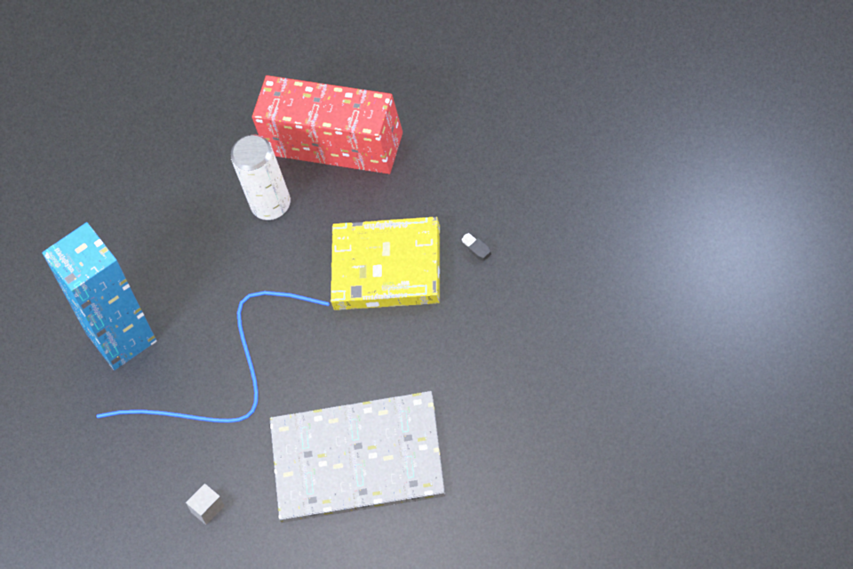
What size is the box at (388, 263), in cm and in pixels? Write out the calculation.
True size ≈ 13.7 cm
Edge pixels: (333, 267), (439, 260)
Size in pixels = √((439 - 333)² + (267 - 260)²) = 106 px
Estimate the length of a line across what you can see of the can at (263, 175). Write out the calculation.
True size ≈ 5.1 cm
Edge pixels: (242, 184), (279, 170)
Size in pixels = √((279 - 242)² + (184 - 170)²) = 40 px
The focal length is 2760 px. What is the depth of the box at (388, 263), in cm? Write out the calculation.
Distance = focal length · true size / size in pixels = 2760 · 13.7 / 106 = 356.7 cm
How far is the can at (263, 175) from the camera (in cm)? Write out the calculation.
Distance = focal length · true size / size in pixels = 2760 · 5.1 / 40 = 351.9 cm
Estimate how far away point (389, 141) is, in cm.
358.9
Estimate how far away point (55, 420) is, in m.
3.512
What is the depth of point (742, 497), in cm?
332.4
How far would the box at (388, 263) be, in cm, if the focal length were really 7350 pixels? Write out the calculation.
Distance = focal length · true size / size in pixels = 7350 · 13.7 / 106 = 950.0 cm
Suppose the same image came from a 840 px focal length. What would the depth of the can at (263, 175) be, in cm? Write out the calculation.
Distance = focal length · true size / size in pixels = 840 · 5.1 / 40 = 107.1 cm
